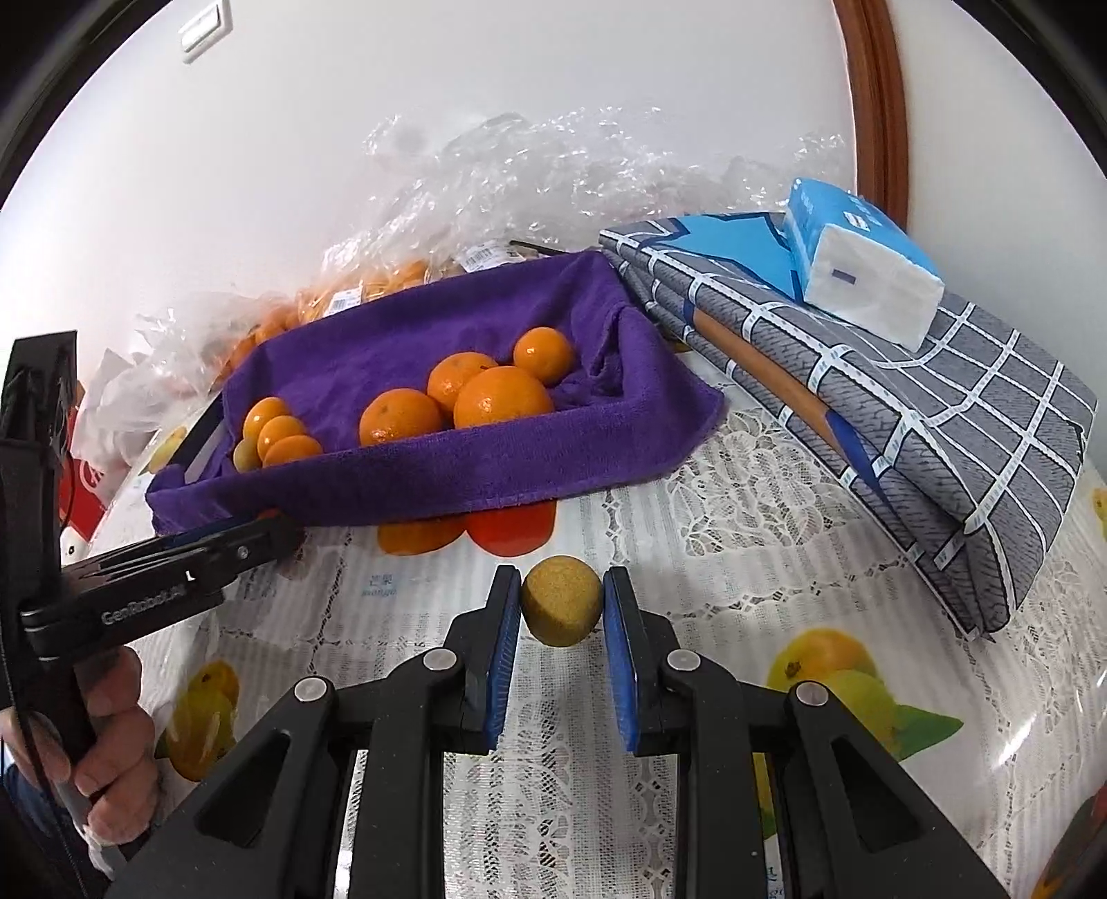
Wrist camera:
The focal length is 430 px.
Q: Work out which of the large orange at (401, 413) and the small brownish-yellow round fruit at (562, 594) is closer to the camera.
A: small brownish-yellow round fruit
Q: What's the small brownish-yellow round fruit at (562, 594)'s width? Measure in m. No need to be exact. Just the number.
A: 0.02
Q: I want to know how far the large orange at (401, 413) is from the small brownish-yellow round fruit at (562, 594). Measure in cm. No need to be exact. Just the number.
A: 12
